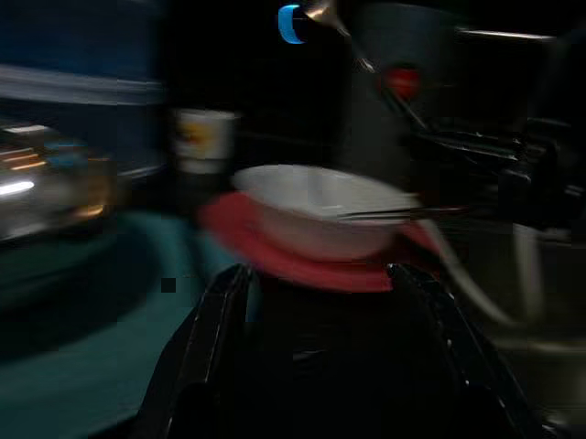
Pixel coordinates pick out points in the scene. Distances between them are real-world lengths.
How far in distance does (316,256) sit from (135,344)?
14.3 cm

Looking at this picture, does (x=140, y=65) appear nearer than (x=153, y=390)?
No

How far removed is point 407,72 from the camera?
0.445 metres

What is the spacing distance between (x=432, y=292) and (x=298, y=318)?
0.470ft

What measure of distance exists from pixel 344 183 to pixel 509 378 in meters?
0.310

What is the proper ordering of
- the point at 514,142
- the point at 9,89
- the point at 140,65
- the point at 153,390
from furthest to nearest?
the point at 140,65 → the point at 9,89 → the point at 514,142 → the point at 153,390

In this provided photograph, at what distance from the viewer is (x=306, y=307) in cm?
23.3

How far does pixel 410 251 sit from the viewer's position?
312mm

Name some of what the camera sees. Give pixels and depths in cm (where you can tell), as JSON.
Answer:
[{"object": "round red plate", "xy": [301, 265], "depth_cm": 26.6}, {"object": "white bowl", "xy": [316, 215]}]

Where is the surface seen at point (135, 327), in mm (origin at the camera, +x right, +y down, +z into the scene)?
(-81, 55, 185)

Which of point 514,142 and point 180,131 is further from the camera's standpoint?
point 180,131

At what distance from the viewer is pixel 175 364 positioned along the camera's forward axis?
70 millimetres

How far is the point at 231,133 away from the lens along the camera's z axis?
1.669 feet

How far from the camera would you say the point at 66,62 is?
0.382m

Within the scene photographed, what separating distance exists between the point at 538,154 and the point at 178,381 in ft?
0.608

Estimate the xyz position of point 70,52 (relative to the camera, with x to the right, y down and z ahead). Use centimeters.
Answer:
(-23.4, -17.0, 38.1)

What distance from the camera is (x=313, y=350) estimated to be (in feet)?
0.655

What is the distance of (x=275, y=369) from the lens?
0.181m
